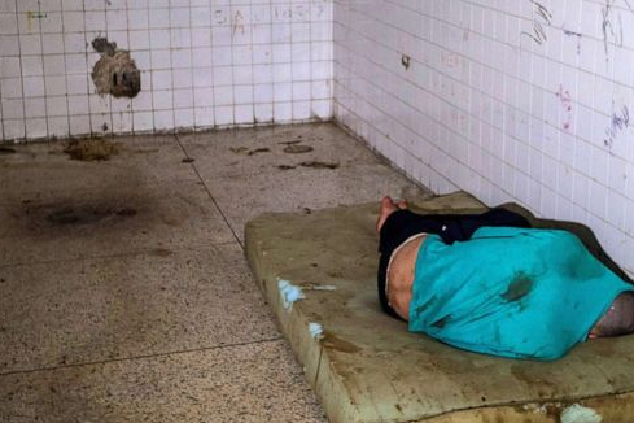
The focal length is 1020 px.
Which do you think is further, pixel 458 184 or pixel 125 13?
pixel 125 13

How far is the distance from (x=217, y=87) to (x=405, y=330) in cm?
351

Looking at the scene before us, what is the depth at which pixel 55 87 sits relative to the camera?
6222mm

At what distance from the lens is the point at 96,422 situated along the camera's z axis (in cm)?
321

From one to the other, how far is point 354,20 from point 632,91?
117 inches

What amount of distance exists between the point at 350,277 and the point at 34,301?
1264 mm

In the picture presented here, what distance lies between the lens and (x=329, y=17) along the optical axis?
6.50 metres

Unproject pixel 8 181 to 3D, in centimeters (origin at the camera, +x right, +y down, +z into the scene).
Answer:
(-163, -17, 556)

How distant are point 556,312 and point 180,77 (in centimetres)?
387

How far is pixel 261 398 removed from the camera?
331cm

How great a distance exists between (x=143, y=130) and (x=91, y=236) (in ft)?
5.87

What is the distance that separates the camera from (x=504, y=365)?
9.96ft

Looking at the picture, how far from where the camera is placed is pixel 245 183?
5458 millimetres

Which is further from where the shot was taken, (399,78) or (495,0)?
(399,78)

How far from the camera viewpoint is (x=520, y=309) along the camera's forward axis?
301cm

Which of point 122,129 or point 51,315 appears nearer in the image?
point 51,315

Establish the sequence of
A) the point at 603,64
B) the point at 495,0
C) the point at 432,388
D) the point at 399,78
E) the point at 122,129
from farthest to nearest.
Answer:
the point at 122,129 → the point at 399,78 → the point at 495,0 → the point at 603,64 → the point at 432,388

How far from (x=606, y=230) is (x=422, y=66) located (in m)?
1.81

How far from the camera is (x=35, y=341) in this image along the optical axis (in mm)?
3742

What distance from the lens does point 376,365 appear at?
3023 millimetres

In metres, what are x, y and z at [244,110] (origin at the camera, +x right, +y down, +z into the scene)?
(-0.46, -0.64, 6.55)

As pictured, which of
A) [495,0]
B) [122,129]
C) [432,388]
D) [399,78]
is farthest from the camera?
[122,129]

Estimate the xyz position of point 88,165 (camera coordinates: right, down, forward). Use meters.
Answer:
(-1.27, -0.26, 5.82)
